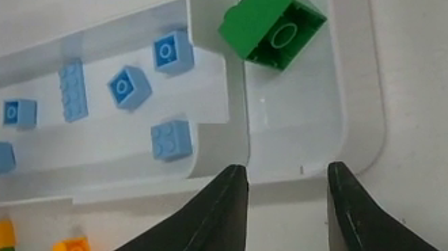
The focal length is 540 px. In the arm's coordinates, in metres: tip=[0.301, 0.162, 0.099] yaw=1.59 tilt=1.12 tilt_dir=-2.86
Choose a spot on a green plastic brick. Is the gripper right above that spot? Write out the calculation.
Green plastic brick: at (270, 26)
Spot straight below the gripper: (384, 182)
Error right in the picture ~ -0.030 m
Error up in the picture ~ 0.060 m
Picture right, in the arm's axes = (cos(yaw), sin(yaw)) = (cos(1.59), sin(1.59)) = (-0.019, 1.000)
Picture up, in the arm's axes = (-sin(yaw), cos(yaw)) = (-1.000, -0.019)
Move = error right * picture right + error up * picture up = -0.030 * (-0.019, 1.000) + 0.060 * (-1.000, -0.019) = (-0.059, -0.031) m
Target = tip + move = (0.301, 0.162) + (-0.059, -0.031) = (0.242, 0.131) m
Length of the move = sqrt((-0.059)**2 + (-0.031)**2) = 0.067 m
Lined up (within 0.02 m)? 0.067 >= 0.02, so no
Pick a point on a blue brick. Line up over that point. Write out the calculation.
Blue brick: at (171, 136)
Spot straight below the gripper: (384, 182)
Error right in the picture ~ -0.097 m
Error up in the picture ~ 0.023 m
Picture right, in the arm's axes = (cos(yaw), sin(yaw)) = (cos(1.59), sin(1.59)) = (-0.019, 1.000)
Picture up, in the arm's axes = (-sin(yaw), cos(yaw)) = (-1.000, -0.019)
Move = error right * picture right + error up * picture up = -0.097 * (-0.019, 1.000) + 0.023 * (-1.000, -0.019) = (-0.021, -0.097) m
Target = tip + move = (0.301, 0.162) + (-0.021, -0.097) = (0.280, 0.065) m
Length of the move = sqrt((-0.021)**2 + (-0.097)**2) = 0.099 m
Already lined up (within 0.02 m)? 0.099 >= 0.02, so no
